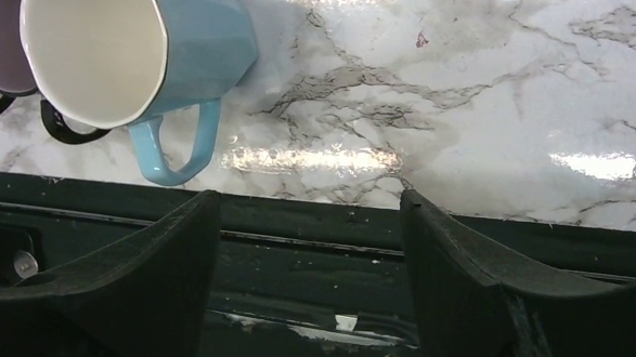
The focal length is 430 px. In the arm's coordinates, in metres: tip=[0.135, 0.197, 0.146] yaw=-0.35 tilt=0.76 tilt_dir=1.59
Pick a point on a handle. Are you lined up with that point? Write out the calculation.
Handle: pixel (144, 132)
Going straight down, the gripper lands at: (384, 143)
Offset right in the picture ≈ -0.097 m
Offset up in the picture ≈ 0.017 m
Picture right, in the arm's axes = (cos(yaw), sin(yaw)) = (cos(-0.35), sin(-0.35)) = (0.939, -0.343)
Picture up, in the arm's axes = (-sin(yaw), cos(yaw)) = (0.343, 0.939)
Move = offset right × picture right + offset up × picture up = -0.097 × (0.939, -0.343) + 0.017 × (0.343, 0.939) = (-0.085, 0.049) m
Goal = tip + move = (0.135, 0.197) + (-0.085, 0.049) = (0.050, 0.246) m
Distance to move = √((-0.085)² + 0.049²) = 0.098 m
Lined up (within 0.02 m)? 0.098 ≥ 0.02, so no
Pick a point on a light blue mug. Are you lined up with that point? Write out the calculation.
Light blue mug: pixel (132, 40)
Going straight down, the gripper lands at: (384, 143)
Offset right in the picture ≈ -0.116 m
Offset up in the picture ≈ 0.062 m
Picture right, in the arm's axes = (cos(yaw), sin(yaw)) = (cos(-0.35), sin(-0.35)) = (0.939, -0.343)
Picture up, in the arm's axes = (-sin(yaw), cos(yaw)) = (0.343, 0.939)
Move = offset right × picture right + offset up × picture up = -0.116 × (0.939, -0.343) + 0.062 × (0.343, 0.939) = (-0.088, 0.098) m
Goal = tip + move = (0.135, 0.197) + (-0.088, 0.098) = (0.047, 0.295) m
Distance to move = √((-0.088)² + 0.098²) = 0.132 m
Lined up (within 0.02 m)? 0.132 ≥ 0.02, so no
